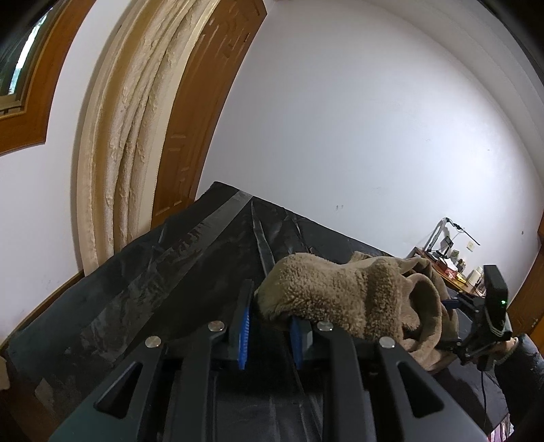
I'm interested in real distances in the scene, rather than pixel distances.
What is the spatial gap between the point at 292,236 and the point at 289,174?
4.071ft

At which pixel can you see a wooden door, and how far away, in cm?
[200, 112], 122.7 cm

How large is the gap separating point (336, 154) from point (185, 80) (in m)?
1.233

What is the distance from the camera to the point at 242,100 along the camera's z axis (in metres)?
1.441

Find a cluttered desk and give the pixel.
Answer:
[452,262]

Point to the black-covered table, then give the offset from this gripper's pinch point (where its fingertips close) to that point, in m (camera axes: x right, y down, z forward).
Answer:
(169, 282), offset (-0.123, 0.031, 0.110)

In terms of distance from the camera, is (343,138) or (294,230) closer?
(294,230)

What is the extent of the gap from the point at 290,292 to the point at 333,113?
1691 millimetres

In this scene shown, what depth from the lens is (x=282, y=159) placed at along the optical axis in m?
1.616

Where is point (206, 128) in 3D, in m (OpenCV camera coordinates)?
(-0.462, -0.800, 1.436)

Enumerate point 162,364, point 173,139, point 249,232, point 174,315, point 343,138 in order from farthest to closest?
point 343,138, point 173,139, point 249,232, point 174,315, point 162,364

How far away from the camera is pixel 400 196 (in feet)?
5.156

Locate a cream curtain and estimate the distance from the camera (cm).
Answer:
(125,136), 55.6 cm

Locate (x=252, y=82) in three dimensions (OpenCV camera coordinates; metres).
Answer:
(-0.114, -1.200, 1.365)

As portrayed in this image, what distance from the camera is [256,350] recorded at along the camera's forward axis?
0.682ft

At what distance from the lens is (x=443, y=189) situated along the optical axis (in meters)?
1.437

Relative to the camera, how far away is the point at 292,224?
1.934ft

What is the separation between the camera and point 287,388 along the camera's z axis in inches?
6.81

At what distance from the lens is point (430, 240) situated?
5.437 feet

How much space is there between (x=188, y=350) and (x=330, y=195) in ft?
5.714

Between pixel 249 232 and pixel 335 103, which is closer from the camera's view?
pixel 249 232

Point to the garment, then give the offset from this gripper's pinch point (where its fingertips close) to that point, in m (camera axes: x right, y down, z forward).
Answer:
(323,292), offset (0.029, -0.003, -0.031)
